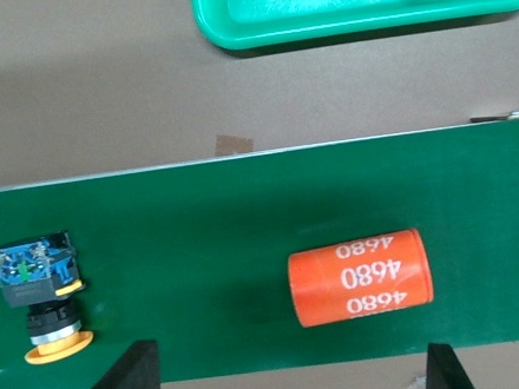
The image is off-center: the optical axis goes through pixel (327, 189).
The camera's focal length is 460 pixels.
Q: from the fingertips to the orange cylinder, what's the x, y, z offset in millimeters? axes are x right, y down, z forward.
A: (28, -12, 81)
